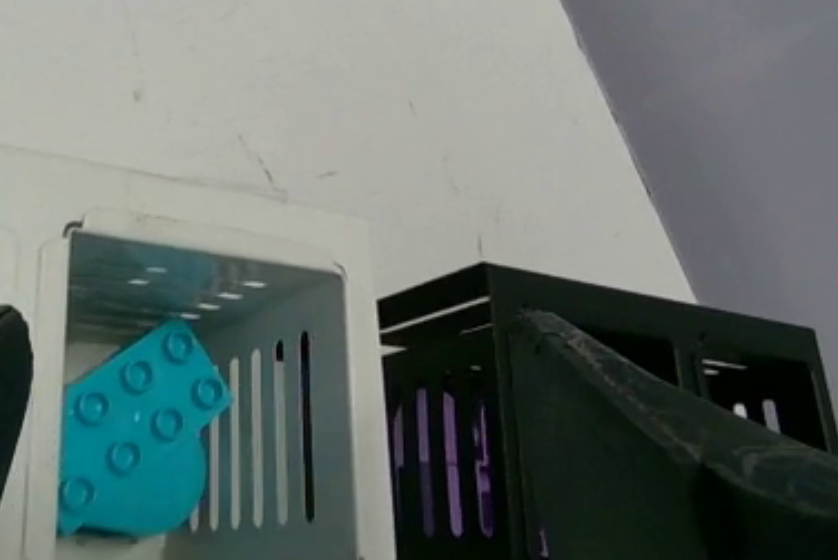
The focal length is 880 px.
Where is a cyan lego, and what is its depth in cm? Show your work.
Location: (132, 429)
Edge pixels: (141, 536), (152, 329)
Span in the image = √((152 - 141)² + (536 - 329)²) = 207 px
Actual span ≈ 5.7 cm
Depth = focal length · actual span / span in the image = 880 · 5.7 / 207 = 24.2 cm
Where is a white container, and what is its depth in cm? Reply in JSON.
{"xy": [206, 230], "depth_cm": 21.2}
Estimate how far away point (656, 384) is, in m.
0.107
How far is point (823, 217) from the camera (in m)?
0.535
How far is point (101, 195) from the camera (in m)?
0.199
